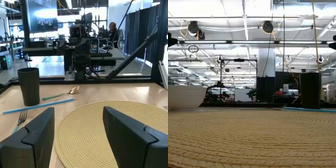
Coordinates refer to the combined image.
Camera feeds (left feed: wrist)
What's the cup at pixel <29, 86>'s width in cm?
6.7 cm

How long would the cup at pixel <29, 86> be if I held it up to a ruler in cm?
14.2 cm

